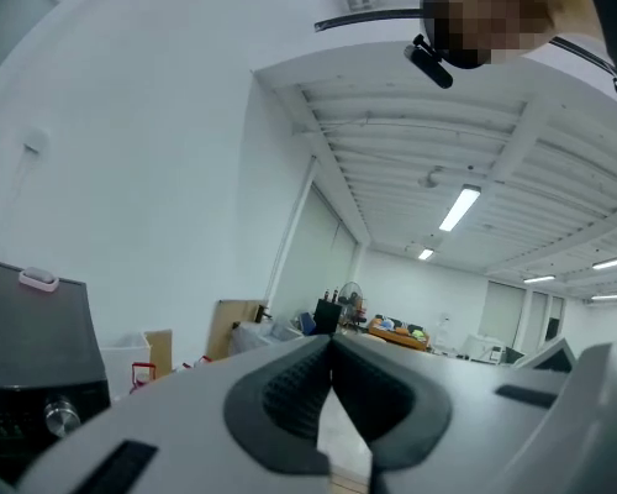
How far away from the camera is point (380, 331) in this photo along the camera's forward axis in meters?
4.686

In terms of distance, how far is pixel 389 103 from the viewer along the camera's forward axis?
123.9 cm

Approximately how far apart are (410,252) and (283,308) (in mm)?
4269

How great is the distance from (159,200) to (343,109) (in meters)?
1.667

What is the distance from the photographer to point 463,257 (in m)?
4.045

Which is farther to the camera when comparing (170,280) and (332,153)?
(332,153)

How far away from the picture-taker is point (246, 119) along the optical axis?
1203 mm

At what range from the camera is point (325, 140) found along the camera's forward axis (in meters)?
2.021

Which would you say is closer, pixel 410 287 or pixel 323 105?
pixel 323 105

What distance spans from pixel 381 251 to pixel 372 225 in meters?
1.728

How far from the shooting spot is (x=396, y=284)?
5.369 m

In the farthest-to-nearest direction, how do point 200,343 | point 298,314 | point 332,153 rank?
point 298,314, point 332,153, point 200,343

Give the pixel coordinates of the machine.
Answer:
(6,351)

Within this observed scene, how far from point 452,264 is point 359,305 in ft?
10.314

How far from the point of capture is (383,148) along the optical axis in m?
1.826

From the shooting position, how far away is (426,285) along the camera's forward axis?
16.494ft

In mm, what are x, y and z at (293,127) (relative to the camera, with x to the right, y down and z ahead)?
(-174, -1186, 1681)

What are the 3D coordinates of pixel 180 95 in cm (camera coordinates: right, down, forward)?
(-73.4, -83.0, 77.0)
